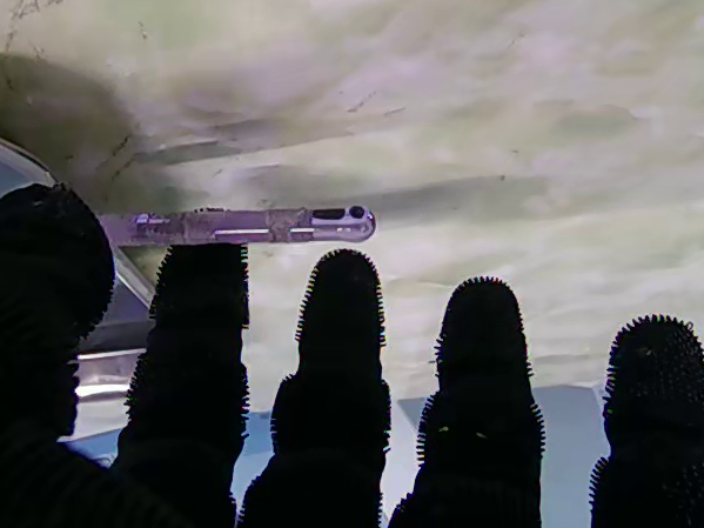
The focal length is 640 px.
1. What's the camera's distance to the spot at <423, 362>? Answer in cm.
Somewhere near 40.4 centimetres.
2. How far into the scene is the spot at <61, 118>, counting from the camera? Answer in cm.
Depth: 13.9 centimetres.
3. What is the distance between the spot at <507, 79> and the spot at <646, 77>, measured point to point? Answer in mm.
Best guess: 34 millimetres.
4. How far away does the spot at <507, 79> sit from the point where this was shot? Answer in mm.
Close to 149 millimetres.
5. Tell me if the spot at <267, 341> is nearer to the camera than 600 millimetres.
yes
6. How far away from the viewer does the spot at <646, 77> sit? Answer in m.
Looks like 0.155 metres.
